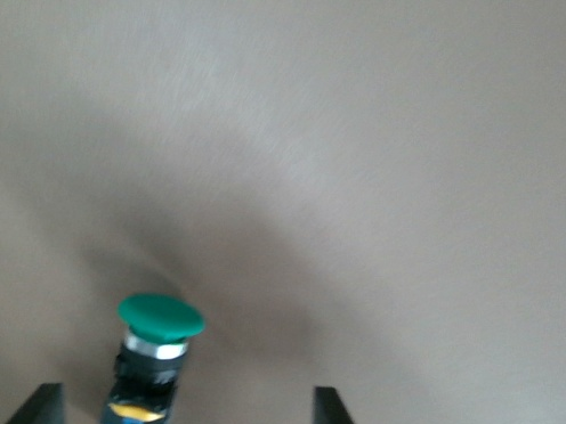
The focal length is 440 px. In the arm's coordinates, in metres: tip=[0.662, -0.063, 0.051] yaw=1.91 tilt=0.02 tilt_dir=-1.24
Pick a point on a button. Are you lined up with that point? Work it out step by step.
Button: pixel (160, 320)
Spot straight below the gripper: (201, 344)
Gap right in the image ≈ -0.016 m
Gap up in the image ≈ 0.020 m
Image right, in the arm's axes = (cos(yaw), sin(yaw)) = (cos(1.91), sin(1.91)) = (-0.333, 0.943)
Image up, in the arm's axes = (-sin(yaw), cos(yaw)) = (-0.943, -0.333)
Move = gap right × image right + gap up × image up = -0.016 × (-0.333, 0.943) + 0.020 × (-0.943, -0.333) = (-0.014, -0.022) m
Target = tip + move = (0.662, -0.063) + (-0.014, -0.022) = (0.648, -0.085) m
Distance to move = √((-0.014)² + (-0.022)²) = 0.026 m
Lined up (within 0.02 m)? 0.026 ≥ 0.02, so no
